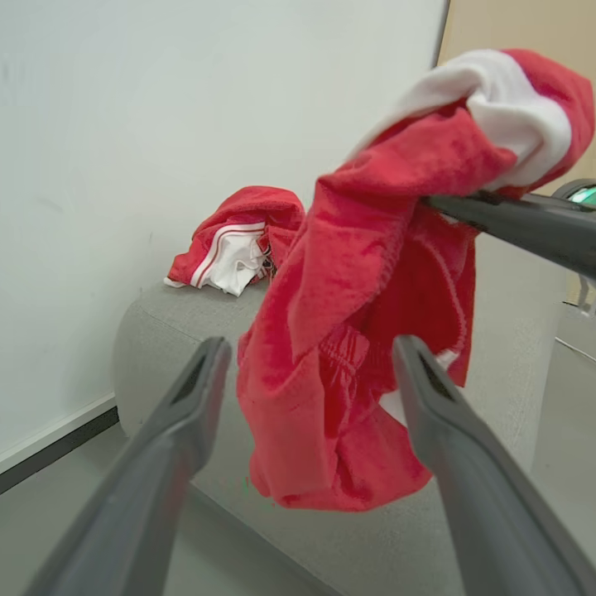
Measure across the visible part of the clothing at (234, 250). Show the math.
Real size ≈ 16.0 cm
Endpoints: (209, 284), (280, 188)
Apparent size = √((280 - 209)² + (284 - 188)²) = 119 px
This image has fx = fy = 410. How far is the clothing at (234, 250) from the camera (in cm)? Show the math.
Distance from the camera = focal length · real size / apparent size = 410 · 16.0 / 119 = 55.1 cm
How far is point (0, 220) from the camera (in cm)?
51.8
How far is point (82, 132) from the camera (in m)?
0.56
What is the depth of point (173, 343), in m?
0.52
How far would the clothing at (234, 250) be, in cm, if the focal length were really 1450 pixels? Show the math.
Distance from the camera = focal length · real size / apparent size = 1450 · 16.0 / 119 = 195.0 cm
